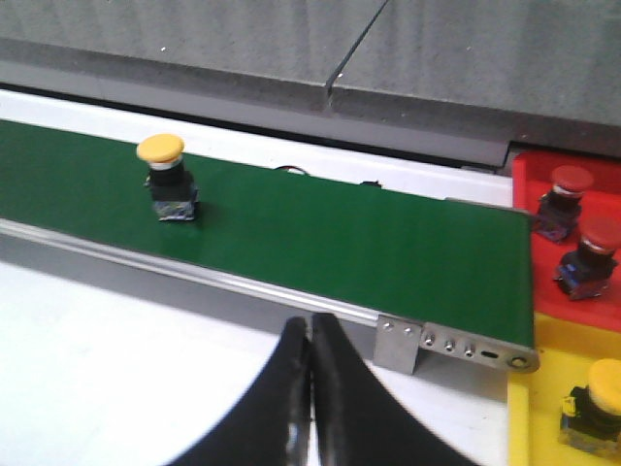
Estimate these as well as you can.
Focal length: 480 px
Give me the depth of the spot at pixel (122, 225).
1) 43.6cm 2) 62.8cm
1
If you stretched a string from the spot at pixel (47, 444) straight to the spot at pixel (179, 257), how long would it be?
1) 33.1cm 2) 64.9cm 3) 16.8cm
3
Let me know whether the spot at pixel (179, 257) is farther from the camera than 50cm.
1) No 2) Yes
1
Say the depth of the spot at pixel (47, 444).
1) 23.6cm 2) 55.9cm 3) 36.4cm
3
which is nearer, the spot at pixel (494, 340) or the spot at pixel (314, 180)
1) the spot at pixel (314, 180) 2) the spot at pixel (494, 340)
2
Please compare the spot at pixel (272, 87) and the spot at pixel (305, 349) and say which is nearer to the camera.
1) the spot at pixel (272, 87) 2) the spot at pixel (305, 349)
2
